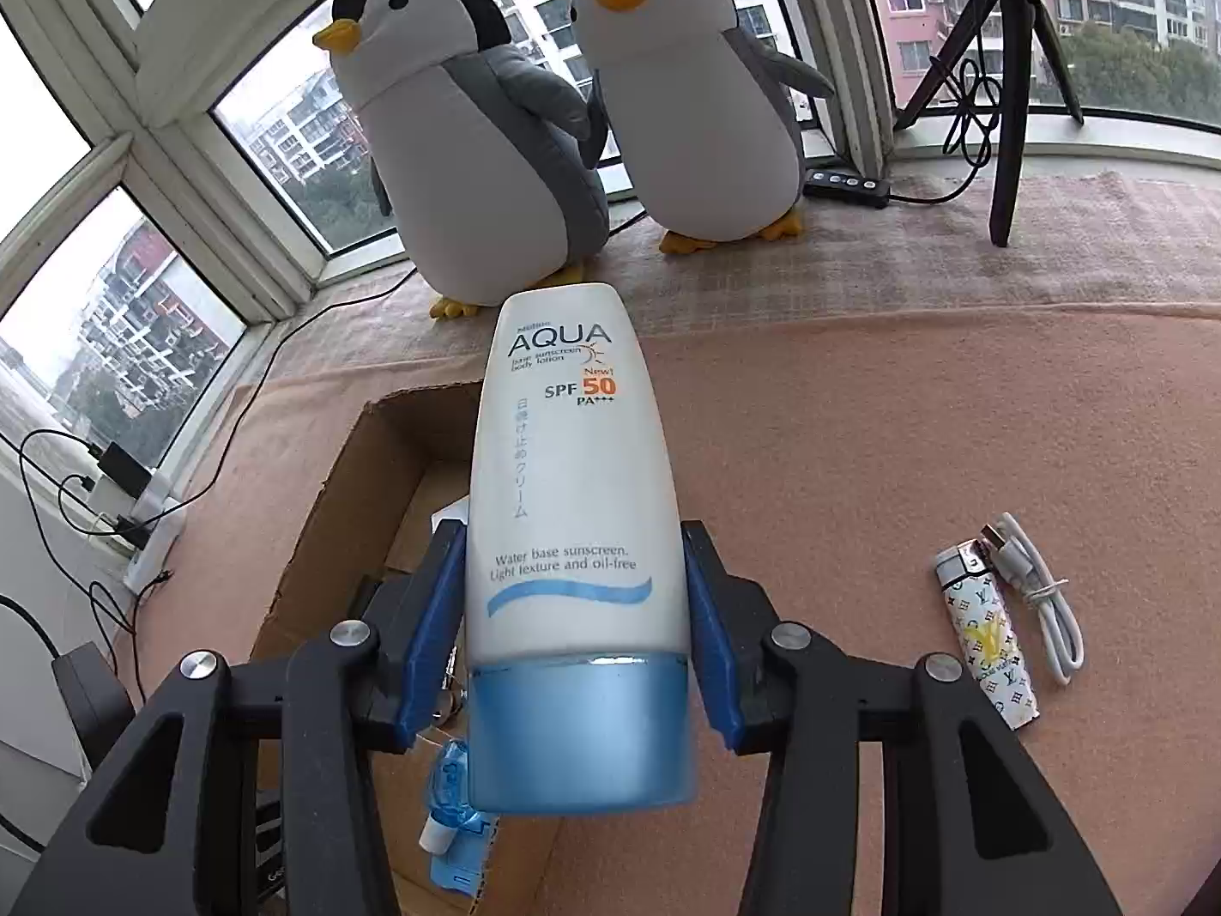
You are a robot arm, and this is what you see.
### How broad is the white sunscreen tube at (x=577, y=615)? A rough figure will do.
around 4 cm

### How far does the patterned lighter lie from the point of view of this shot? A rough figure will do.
around 15 cm

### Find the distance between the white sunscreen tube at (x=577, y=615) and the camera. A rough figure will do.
around 9 cm

